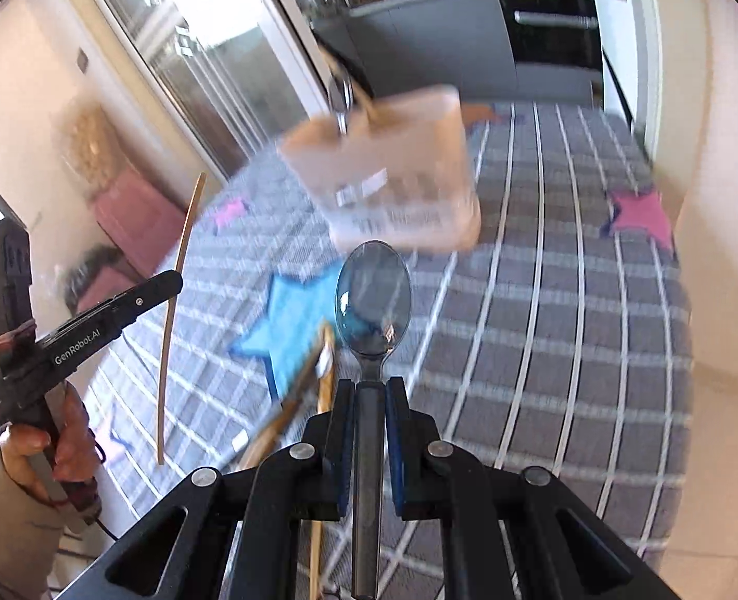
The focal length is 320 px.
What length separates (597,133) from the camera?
326mm

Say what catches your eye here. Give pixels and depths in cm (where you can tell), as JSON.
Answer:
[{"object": "chopstick", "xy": [167, 338]}, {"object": "holder", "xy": [392, 183], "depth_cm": 24.6}, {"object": "dark translucent spoon", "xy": [373, 300], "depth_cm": 13.0}, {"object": "grey checked tablecloth", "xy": [558, 328], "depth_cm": 21.1}]

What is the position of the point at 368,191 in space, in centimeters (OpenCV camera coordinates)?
(0.0, -9.2, 26.2)

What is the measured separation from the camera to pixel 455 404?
0.209 m

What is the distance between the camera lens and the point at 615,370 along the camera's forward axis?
17.4cm

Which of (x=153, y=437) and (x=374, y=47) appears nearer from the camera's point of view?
(x=153, y=437)

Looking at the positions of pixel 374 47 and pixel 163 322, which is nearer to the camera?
pixel 163 322

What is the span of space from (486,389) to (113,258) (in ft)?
5.408

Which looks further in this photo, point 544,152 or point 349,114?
point 544,152

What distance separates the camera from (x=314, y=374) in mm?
266

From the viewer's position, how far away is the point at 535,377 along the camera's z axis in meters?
0.198

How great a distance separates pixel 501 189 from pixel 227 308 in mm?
349

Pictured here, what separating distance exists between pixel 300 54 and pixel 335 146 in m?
0.492

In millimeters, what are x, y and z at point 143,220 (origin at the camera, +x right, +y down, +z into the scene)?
(-1062, -387, 1210)

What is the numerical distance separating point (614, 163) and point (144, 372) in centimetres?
68.1

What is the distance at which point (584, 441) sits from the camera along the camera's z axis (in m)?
0.158

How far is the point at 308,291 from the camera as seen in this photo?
0.328 metres

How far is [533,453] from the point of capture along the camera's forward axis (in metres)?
0.169
